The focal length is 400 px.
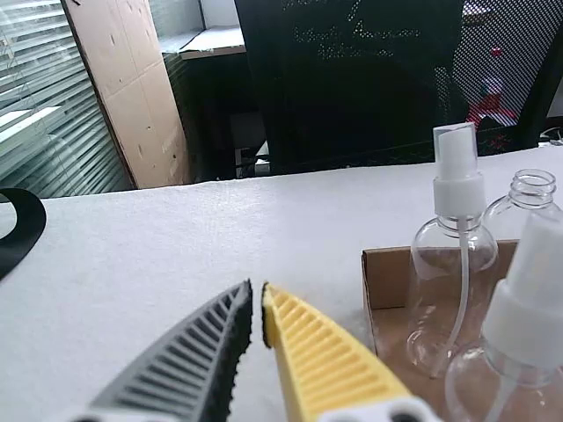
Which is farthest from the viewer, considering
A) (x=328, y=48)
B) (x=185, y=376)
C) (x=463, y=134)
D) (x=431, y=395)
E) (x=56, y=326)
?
(x=328, y=48)

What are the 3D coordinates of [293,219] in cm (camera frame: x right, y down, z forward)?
(2.0, 1.2, 42.7)

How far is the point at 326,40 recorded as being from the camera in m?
0.559

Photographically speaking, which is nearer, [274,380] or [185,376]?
[185,376]

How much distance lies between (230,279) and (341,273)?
0.099 meters

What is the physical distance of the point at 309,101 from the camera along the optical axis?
0.615m

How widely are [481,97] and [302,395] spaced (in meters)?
0.670

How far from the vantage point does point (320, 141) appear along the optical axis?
25.80 inches

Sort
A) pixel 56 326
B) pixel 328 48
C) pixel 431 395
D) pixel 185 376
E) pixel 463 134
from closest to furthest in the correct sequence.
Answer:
pixel 185 376
pixel 463 134
pixel 431 395
pixel 56 326
pixel 328 48

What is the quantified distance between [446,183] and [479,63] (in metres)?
0.528

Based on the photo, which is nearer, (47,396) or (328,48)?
(47,396)

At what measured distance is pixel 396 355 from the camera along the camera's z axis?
0.263 meters

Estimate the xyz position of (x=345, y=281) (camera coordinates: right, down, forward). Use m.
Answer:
(0.060, 0.063, 0.341)

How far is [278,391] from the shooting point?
24.9 centimetres

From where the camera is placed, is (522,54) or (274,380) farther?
(522,54)

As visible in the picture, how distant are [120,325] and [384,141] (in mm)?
489

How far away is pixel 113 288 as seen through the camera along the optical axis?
0.365 meters

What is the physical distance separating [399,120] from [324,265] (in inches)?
14.15

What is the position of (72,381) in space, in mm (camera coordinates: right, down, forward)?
(-144, 123, 285)

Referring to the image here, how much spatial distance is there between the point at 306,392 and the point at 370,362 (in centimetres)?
1.8

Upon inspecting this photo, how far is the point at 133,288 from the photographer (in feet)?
1.189

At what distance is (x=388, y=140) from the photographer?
648 millimetres

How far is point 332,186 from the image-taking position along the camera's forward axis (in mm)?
474
